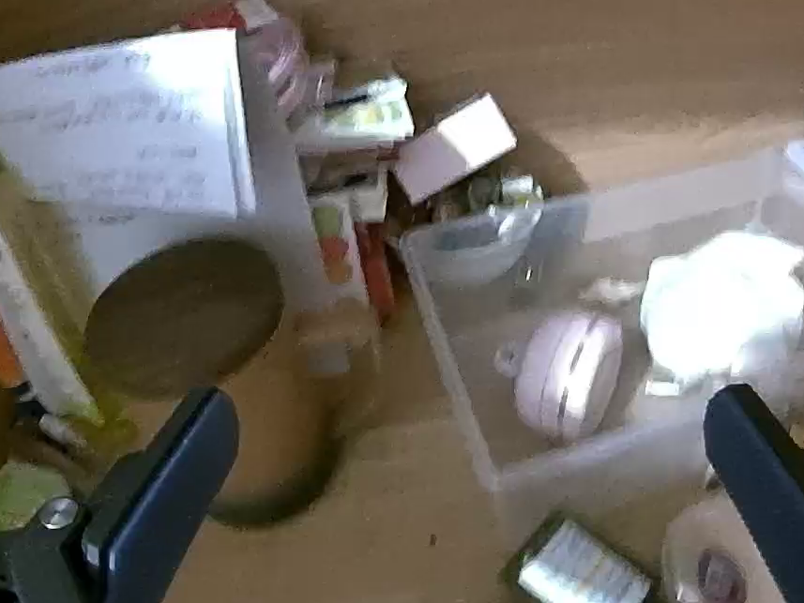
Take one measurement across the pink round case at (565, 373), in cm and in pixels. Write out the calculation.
True span ~ 6.1 cm
Opposite edges: (542, 434), (589, 311)
Span in the image = sqrt((589 - 542)**2 + (434 - 311)**2) = 132 px
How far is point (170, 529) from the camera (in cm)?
7.2
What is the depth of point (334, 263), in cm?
29.8
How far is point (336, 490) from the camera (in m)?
0.26
